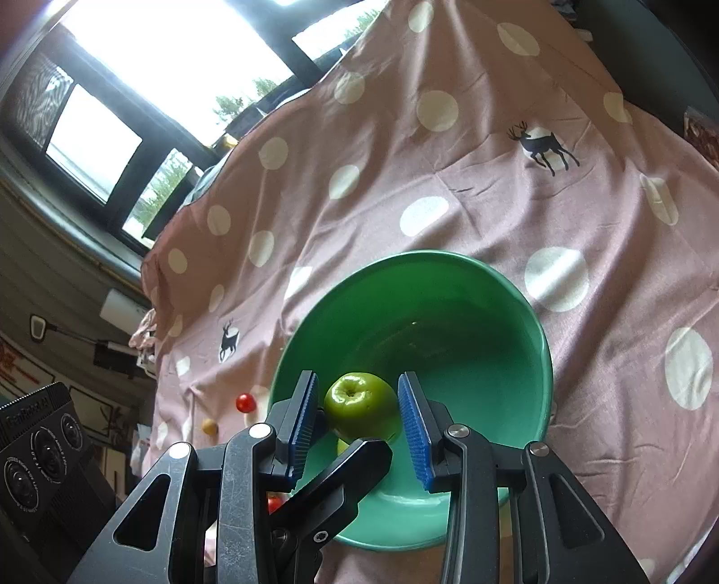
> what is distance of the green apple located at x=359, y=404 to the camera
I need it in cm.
11.2 cm.
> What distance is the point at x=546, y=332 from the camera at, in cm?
18.8 cm.
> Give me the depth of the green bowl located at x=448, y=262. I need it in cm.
18.5 cm.
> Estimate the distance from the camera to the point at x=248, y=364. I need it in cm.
35.9 cm.
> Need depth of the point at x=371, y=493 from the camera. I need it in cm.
19.4 cm.
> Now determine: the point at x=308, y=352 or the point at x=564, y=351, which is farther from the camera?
The point at x=308, y=352.
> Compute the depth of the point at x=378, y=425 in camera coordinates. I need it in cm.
11.1 cm.
